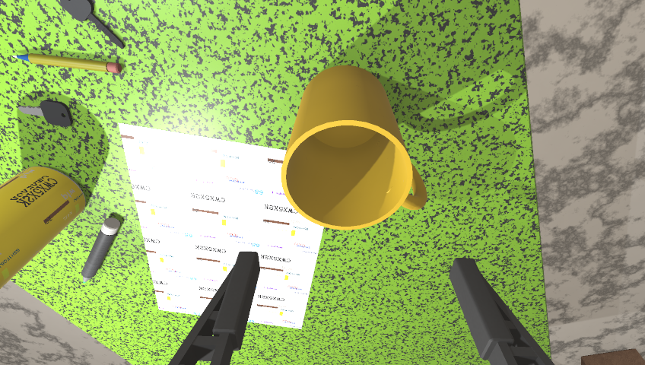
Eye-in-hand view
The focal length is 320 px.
The distance from the gripper fingertips to the mug at (348, 157) is what? In inches, please.
=> 6.8
How far does the TCP still need to travel forward to reach the level of the key at (51, 112)? In inches, please.
=> 7.5
What is the current distance between the fingertips and the key at (86, 13)? In inches, please.
=> 11.0
Is the marker at (100, 248) beyond where the jaws end up after a 4 inches advance along their pointing direction?
=> yep
Operator check: the pen at (71, 62) left or right of TCP?
=> left
In which direction and by how much should the end effector translate sideways to align with the sheet of paper at (219, 220)? In inches, please. Use signs: + is right.
=> -5.3
Are your fingers closer to the point at (352, 108) or the can at (34, 214)?
=> point at (352, 108)
Given the gripper's current pointing direction, how far ahead of the fingertips is the sheet of paper at (219, 220)? In inches, please.
=> 7.6
